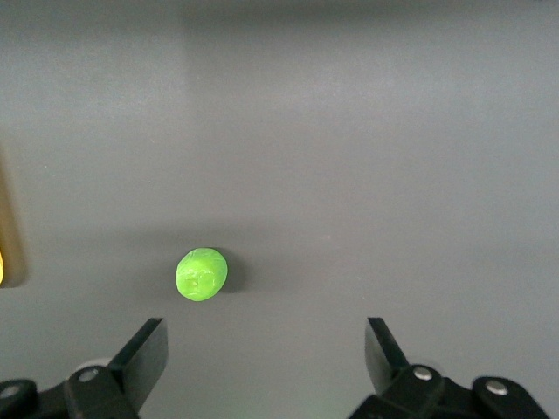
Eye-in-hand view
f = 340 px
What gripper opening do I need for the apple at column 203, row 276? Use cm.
About 8.4 cm
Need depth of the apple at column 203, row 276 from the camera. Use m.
About 0.487 m
